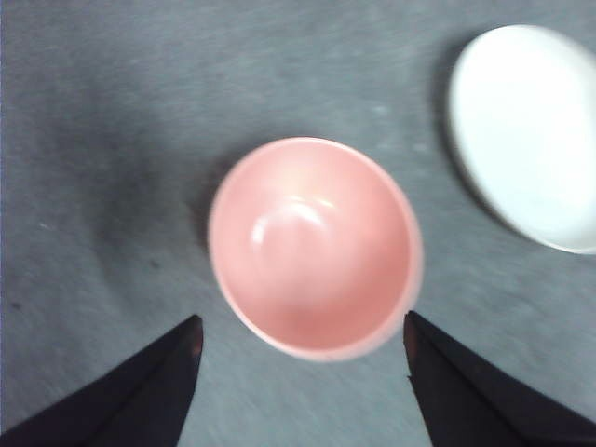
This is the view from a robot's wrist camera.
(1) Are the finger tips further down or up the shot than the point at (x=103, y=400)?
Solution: Up
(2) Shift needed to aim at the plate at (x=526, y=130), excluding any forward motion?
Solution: Right: 7.7 inches; up: 0.7 inches
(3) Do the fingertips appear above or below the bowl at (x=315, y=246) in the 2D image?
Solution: Below
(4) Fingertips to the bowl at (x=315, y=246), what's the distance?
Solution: Approx. 6.4 inches
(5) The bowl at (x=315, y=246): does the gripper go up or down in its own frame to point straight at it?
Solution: Down
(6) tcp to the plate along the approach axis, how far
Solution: Approx. 10.8 inches
